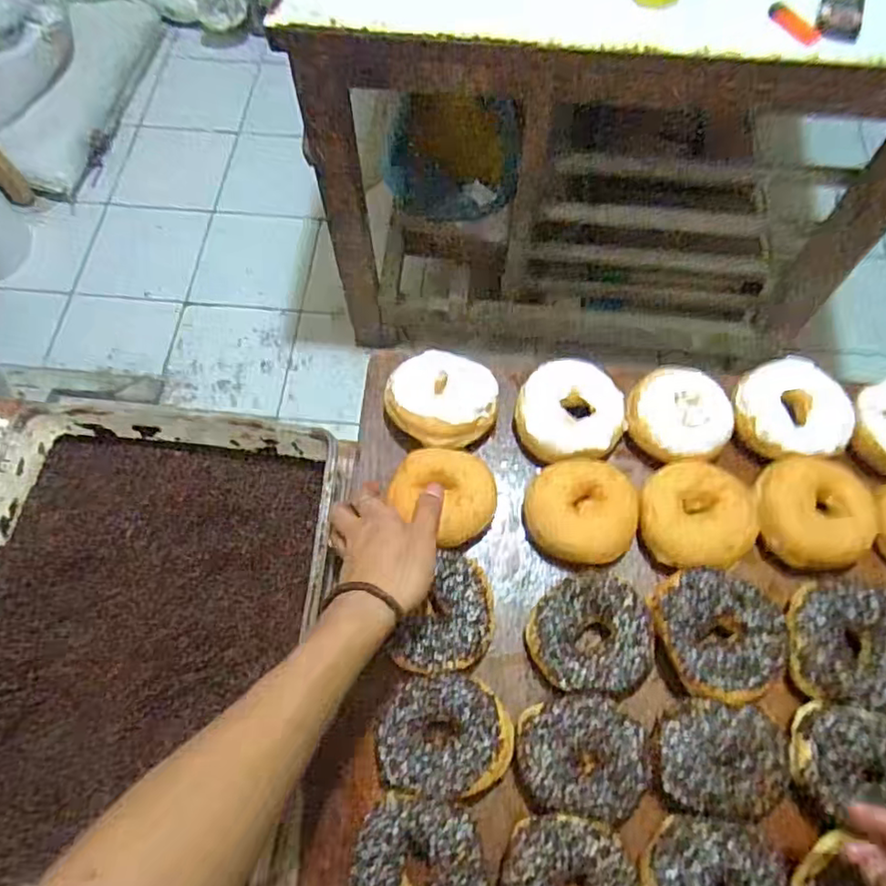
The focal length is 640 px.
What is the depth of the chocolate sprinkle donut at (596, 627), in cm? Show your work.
Edges: (523, 634), (654, 635)
True size ~ 10.6 cm
Size in the image = sqrt((654 - 523)**2 + (635 - 634)**2) = 131 px
Depth = focal length * true size / size in the image = 640 * 10.6 / 131 = 51.8 cm
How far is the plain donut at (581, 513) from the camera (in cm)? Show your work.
Edges: (522, 510), (639, 510)
True size ~ 10.2 cm
Size in the image = 639 - 522 = 117 px
Depth = focal length * true size / size in the image = 640 * 10.2 / 117 = 55.8 cm
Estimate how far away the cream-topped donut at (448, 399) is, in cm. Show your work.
Edges: (383, 399), (498, 399)
True size ~ 10.9 cm
Size in the image = 498 - 383 = 115 px
Depth = focal length * true size / size in the image = 640 * 10.9 / 115 = 60.7 cm
